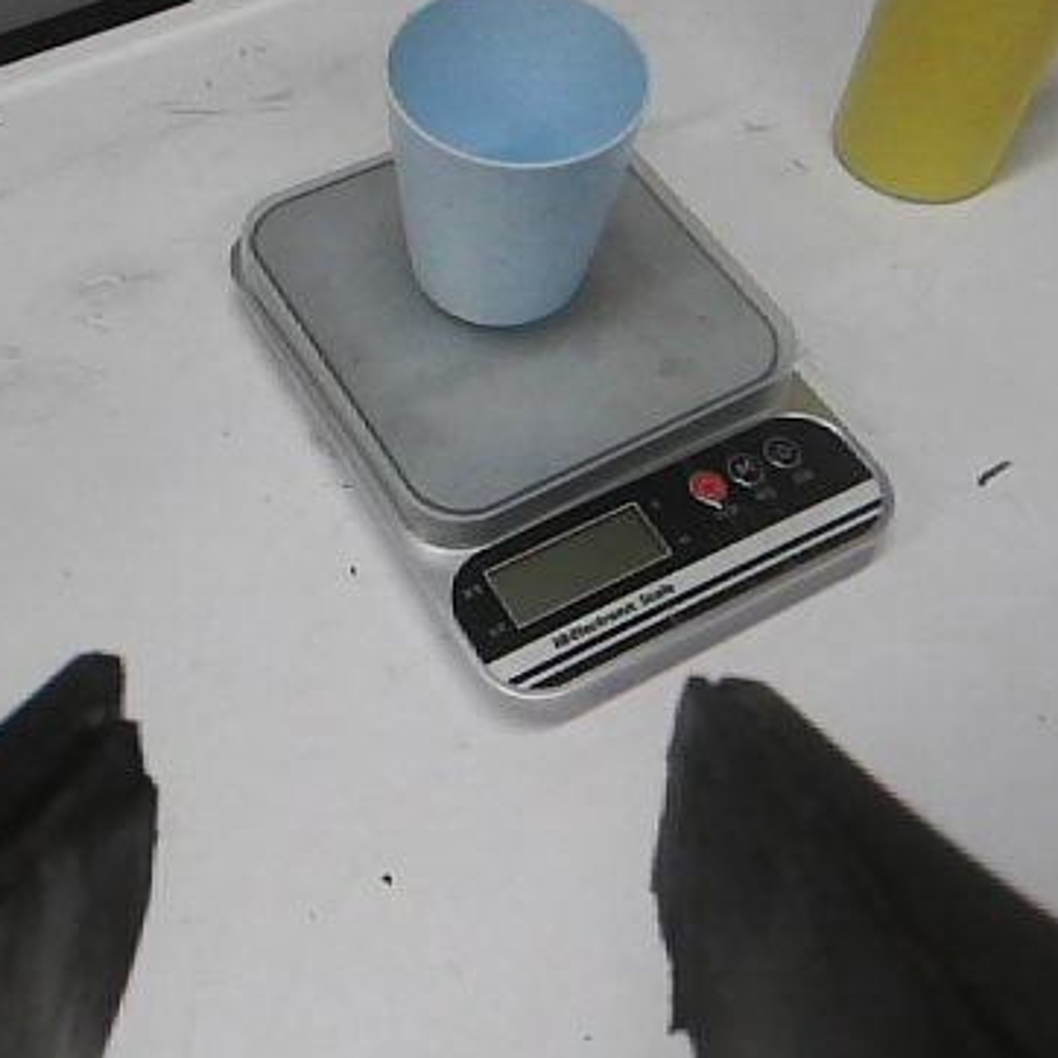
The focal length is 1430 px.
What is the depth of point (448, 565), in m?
0.424
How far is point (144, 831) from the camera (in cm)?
11.8
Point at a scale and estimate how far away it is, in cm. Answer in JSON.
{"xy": [615, 480], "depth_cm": 43.8}
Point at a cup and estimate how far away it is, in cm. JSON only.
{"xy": [518, 80], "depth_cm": 43.5}
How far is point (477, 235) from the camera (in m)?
0.410
